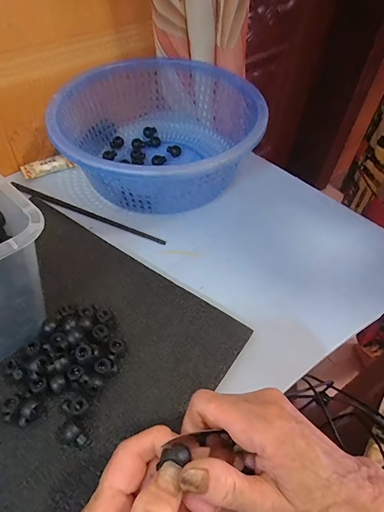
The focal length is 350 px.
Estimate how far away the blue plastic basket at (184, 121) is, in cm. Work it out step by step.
Edges: (45, 128), (266, 128)
Actual size ≈ 31.5 cm
Size in pixels = 266 − 45 = 221 px
Distance from the camera = focal length × actual size ÷ size in pixels = 350 × 31.5 ÷ 221 = 49.9 cm
